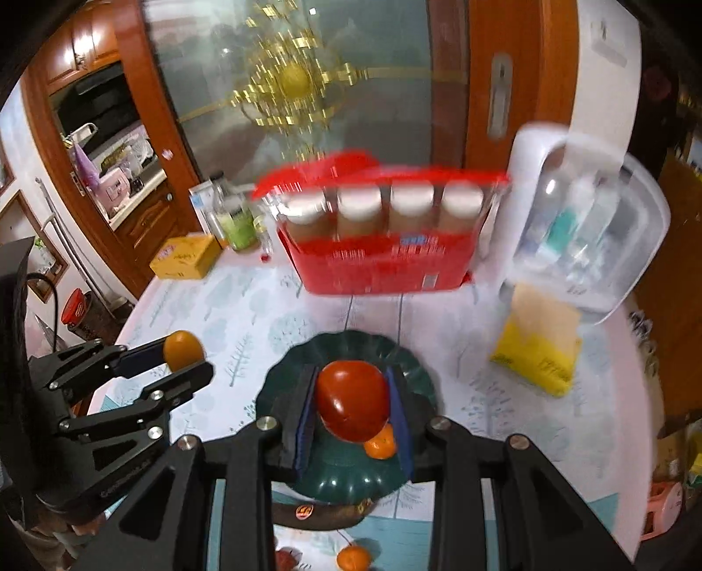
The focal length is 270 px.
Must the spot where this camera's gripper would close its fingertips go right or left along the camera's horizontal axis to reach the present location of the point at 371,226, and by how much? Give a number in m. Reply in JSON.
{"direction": "right", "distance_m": 0.023}

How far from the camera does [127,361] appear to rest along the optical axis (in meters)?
0.128

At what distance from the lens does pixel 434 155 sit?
0.445 meters

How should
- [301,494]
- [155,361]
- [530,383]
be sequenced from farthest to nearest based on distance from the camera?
1. [530,383]
2. [301,494]
3. [155,361]

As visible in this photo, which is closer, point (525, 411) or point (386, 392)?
point (386, 392)

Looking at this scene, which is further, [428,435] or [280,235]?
[280,235]

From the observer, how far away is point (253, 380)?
38.1 centimetres

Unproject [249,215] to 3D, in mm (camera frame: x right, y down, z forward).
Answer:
(-213, -180, 511)

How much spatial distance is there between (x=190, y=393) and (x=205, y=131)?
0.576m

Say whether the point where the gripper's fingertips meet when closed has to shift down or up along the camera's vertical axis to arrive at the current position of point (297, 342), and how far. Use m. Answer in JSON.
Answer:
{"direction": "down", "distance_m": 0.027}

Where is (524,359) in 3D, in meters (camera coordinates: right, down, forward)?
(0.228, 0.075, 0.297)

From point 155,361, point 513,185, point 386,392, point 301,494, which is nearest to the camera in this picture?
point 386,392

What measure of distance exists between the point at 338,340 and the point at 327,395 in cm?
28.6

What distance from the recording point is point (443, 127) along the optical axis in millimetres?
388

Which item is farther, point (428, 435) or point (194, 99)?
point (194, 99)

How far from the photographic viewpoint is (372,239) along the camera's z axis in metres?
0.334

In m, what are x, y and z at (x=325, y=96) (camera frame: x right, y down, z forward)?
(-0.047, -0.359, 0.367)

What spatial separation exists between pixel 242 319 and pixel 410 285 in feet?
0.975

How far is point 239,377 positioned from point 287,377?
0.299ft

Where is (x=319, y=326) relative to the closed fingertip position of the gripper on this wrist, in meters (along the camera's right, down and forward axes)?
(-0.053, 0.002, 0.300)

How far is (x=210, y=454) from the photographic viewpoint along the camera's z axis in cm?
6.4

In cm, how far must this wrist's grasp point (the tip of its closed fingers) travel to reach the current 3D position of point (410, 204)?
23.9

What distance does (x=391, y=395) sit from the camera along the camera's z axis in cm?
10.4

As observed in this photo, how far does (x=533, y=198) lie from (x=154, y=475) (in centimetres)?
36.6

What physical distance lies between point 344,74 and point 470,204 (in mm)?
309

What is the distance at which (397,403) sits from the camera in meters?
0.093

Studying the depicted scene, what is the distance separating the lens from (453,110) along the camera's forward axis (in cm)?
35.1
